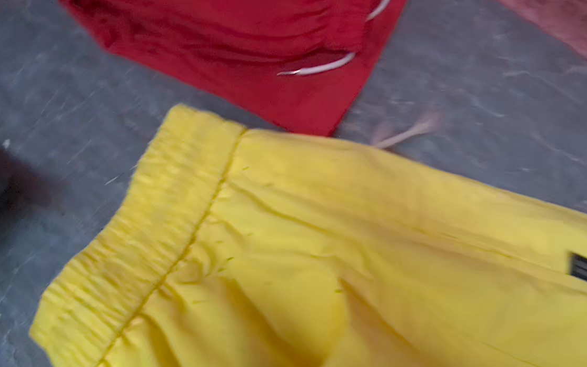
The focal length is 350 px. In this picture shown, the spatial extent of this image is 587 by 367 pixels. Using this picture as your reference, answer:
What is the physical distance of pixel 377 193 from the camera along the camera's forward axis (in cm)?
23.6

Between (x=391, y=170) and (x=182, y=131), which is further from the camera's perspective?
(x=391, y=170)

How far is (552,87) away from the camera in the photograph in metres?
0.369

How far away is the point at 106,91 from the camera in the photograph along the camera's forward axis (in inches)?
11.63

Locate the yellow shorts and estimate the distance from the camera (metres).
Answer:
[373, 326], 0.201 metres

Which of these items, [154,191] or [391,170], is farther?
[391,170]

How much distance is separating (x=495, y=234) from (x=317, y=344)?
139mm

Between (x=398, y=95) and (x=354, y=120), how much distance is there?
54 millimetres

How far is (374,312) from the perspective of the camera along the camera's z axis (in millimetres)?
212

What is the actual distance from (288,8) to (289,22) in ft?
0.036

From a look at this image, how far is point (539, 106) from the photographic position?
13.92 inches

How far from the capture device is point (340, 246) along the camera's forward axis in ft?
0.738

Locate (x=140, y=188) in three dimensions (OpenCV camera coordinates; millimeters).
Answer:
(-92, 3, 206)

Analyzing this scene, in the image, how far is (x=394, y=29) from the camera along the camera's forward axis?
0.380 metres

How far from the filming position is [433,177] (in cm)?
25.0

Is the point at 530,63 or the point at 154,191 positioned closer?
the point at 154,191

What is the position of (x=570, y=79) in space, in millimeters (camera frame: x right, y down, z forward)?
(274, -95, 377)

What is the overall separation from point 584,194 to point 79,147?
410 mm
